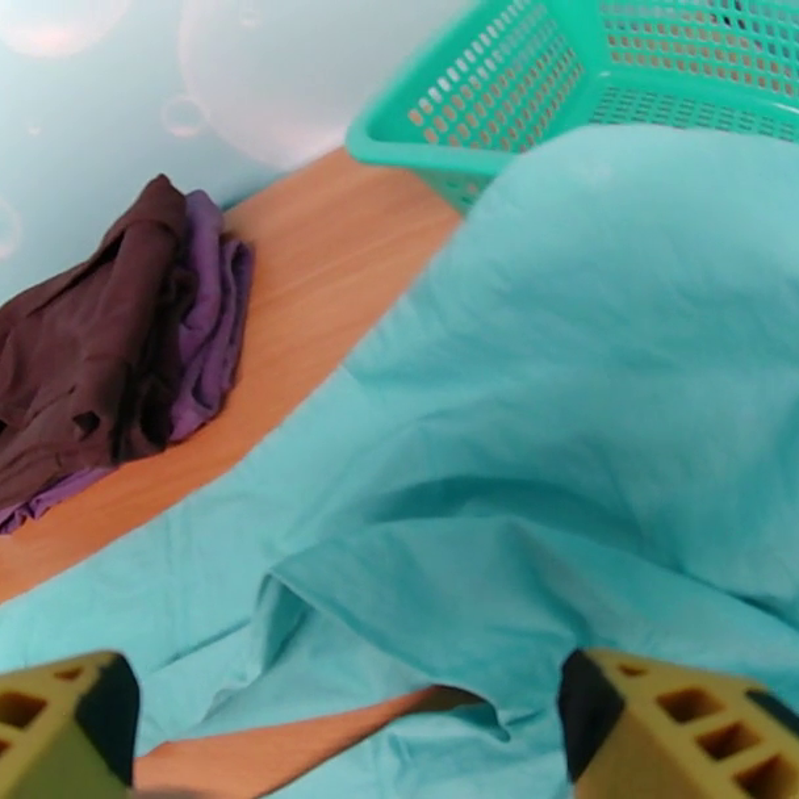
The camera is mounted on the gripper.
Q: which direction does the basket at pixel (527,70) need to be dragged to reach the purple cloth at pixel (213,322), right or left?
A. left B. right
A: A
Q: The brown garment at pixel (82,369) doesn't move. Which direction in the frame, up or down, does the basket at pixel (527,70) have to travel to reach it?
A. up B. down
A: B
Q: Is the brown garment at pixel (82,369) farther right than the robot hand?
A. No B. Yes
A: A
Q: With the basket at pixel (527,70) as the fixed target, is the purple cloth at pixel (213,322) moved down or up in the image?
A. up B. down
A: A
